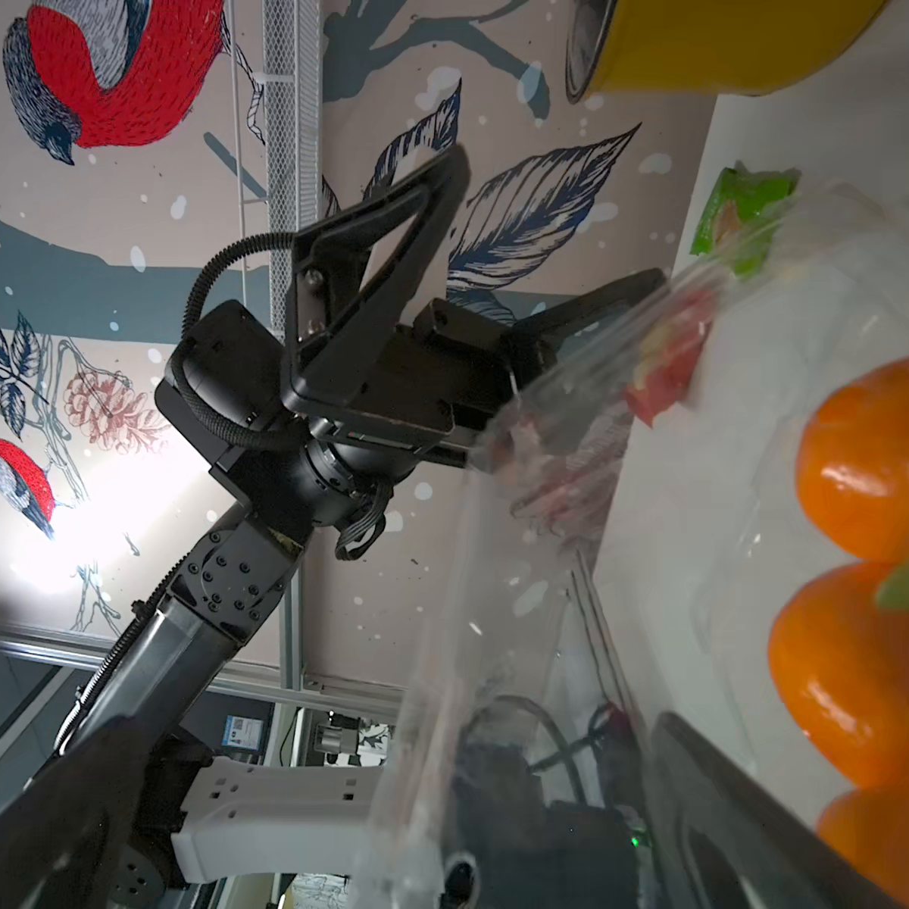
- gripper close to the yellow pot at (641,45): should it move right or left to back off?
= left
- Compared with the green packet at (747,194), is the gripper farther left? Answer yes or no.
= yes
- In the image, should the yellow pot at (641,45) move up or down to reach the green packet at (747,194)?
= down
